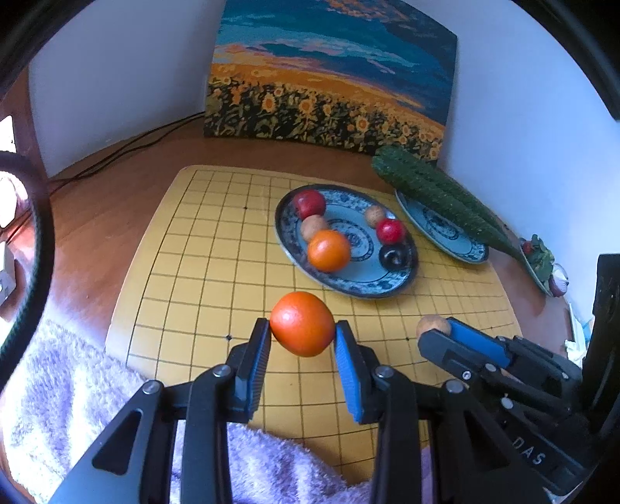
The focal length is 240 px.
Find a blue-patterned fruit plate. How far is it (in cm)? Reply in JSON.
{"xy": [364, 278], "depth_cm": 20.3}
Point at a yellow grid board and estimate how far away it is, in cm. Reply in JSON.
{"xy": [209, 268], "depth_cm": 17.9}
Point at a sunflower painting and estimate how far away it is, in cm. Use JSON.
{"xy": [358, 76], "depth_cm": 31.7}
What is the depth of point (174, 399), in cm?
6.6
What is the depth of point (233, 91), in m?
0.29
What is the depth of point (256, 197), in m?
0.25
